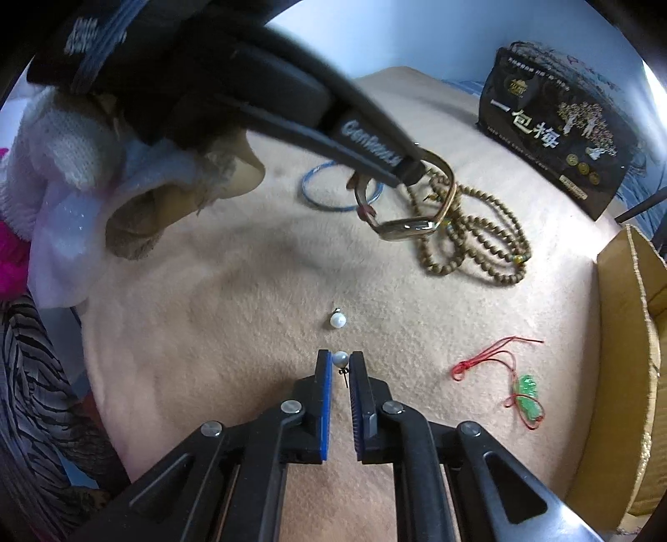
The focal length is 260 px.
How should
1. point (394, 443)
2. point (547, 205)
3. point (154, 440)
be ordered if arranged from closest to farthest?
1. point (394, 443)
2. point (154, 440)
3. point (547, 205)

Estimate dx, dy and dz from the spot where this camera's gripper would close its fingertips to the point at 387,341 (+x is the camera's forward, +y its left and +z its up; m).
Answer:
(0.013, -0.028, 0.007)

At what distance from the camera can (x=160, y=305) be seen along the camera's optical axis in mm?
159

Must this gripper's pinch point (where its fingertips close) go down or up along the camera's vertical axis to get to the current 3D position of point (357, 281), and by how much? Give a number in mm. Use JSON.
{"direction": "up", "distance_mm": 42}

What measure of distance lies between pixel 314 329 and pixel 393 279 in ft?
0.193

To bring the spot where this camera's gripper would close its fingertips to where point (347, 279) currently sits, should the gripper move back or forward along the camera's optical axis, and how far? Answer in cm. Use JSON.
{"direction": "forward", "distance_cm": 3.4}

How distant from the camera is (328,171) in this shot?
0.219 meters

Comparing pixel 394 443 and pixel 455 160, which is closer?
pixel 394 443

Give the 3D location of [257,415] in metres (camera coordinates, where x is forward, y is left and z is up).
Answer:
(0.125, 0.043, -0.069)

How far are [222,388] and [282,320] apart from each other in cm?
5.6

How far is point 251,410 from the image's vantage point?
0.415ft

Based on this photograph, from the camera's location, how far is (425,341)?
0.140m

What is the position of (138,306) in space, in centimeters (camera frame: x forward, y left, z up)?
(15.9, 15.6, -1.3)

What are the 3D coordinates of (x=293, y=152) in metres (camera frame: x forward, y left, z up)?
(0.239, 0.044, 0.145)

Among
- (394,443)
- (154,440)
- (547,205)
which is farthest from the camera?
(547,205)

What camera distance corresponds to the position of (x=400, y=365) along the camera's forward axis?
13.5 centimetres

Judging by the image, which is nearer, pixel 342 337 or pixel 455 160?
pixel 342 337

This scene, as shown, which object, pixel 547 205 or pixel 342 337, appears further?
pixel 547 205

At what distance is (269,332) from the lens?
0.487 ft

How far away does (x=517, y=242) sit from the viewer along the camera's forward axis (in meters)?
0.174

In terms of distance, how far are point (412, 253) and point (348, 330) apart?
71 mm

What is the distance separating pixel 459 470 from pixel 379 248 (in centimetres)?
14.5

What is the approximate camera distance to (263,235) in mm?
185

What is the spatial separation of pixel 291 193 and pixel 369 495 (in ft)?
0.733

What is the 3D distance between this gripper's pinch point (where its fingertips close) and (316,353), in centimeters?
1.7

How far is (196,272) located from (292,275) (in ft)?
0.249

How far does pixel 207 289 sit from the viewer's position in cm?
16.5
